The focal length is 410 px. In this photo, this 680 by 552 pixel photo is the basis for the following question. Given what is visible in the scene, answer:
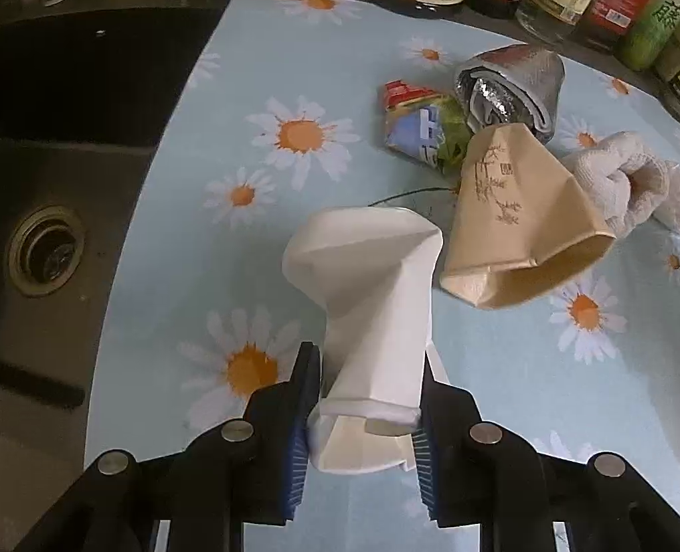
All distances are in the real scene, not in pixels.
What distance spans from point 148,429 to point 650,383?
0.279 meters

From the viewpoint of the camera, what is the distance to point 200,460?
0.226 ft

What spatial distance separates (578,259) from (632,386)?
4.05 inches

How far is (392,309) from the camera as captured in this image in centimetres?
9.7

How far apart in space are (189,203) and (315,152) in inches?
3.00

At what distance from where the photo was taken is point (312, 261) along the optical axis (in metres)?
0.126

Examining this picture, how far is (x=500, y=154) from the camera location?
0.182 meters

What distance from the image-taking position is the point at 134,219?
194 millimetres

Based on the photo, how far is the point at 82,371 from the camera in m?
0.333

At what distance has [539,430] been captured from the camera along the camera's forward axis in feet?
0.597

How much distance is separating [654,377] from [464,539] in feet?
0.517

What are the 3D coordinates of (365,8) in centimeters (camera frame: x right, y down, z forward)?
(1.9, -22.4, 29.5)

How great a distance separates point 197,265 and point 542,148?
0.578 feet

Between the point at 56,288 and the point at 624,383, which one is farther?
the point at 56,288

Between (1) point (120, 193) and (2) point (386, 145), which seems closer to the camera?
(2) point (386, 145)

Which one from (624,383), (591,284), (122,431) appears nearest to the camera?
(122,431)

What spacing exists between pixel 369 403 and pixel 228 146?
18.4cm

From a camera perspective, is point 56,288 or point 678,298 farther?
point 56,288

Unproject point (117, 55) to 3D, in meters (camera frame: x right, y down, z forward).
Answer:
(-0.213, -0.202, 0.307)

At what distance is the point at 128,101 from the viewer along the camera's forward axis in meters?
0.360

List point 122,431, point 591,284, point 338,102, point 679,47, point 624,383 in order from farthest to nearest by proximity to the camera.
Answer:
point 679,47
point 338,102
point 591,284
point 624,383
point 122,431

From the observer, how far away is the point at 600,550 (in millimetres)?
45

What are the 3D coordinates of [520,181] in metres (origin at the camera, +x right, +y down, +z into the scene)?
(0.084, -0.044, 0.177)
